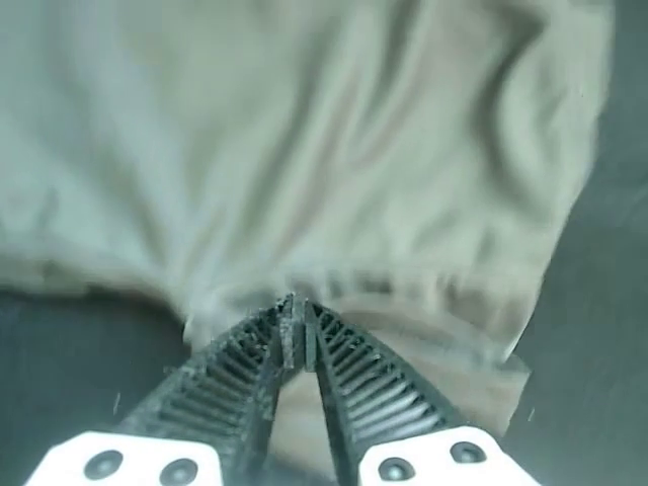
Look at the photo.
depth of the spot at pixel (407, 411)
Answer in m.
0.081
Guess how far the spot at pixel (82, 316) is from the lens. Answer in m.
0.180
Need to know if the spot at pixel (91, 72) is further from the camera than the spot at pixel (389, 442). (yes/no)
yes
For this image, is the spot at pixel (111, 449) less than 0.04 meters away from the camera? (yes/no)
no
